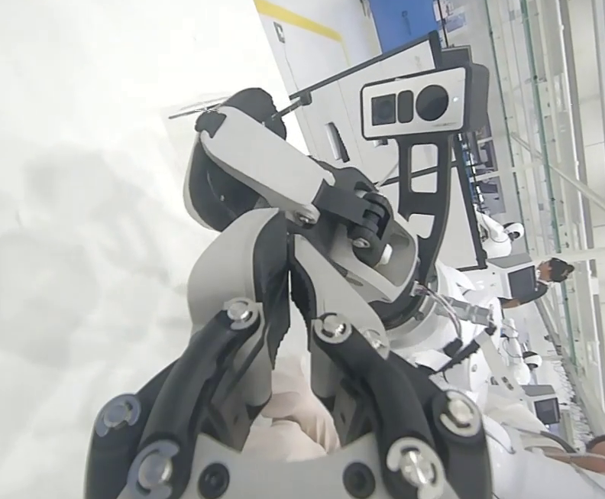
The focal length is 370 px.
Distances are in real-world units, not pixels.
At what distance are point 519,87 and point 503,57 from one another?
1.294 feet

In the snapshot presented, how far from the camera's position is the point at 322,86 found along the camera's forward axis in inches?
38.86

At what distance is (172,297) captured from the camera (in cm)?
25.3

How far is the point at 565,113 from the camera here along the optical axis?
4.00 m

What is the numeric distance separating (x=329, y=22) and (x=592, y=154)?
11.267 feet

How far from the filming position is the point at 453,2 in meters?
3.78

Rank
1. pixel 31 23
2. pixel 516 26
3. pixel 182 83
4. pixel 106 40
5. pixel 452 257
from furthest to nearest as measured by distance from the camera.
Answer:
1. pixel 516 26
2. pixel 452 257
3. pixel 182 83
4. pixel 106 40
5. pixel 31 23

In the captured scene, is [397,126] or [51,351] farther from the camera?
[397,126]

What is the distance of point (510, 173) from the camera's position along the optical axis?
4.44 meters

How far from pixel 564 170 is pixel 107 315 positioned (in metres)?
5.31

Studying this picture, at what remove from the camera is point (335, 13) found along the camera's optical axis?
9.265ft

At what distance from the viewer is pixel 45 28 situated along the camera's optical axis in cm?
19.9

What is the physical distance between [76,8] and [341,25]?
3280mm

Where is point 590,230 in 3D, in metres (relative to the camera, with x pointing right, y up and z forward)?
(3.483, 0.248, 4.304)

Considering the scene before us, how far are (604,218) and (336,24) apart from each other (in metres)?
3.83

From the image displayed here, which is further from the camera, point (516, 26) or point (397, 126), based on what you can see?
point (516, 26)

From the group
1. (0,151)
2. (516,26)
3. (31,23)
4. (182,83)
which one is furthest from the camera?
(516,26)

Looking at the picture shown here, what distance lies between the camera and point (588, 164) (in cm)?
406.6

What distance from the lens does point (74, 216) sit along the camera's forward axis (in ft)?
0.65

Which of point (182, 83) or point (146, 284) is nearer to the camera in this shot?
point (146, 284)

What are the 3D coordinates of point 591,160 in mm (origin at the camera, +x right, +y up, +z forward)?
(3308, 1040, 4029)

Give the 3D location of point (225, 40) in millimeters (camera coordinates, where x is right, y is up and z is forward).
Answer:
(-86, 234, 372)

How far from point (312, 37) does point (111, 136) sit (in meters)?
2.45
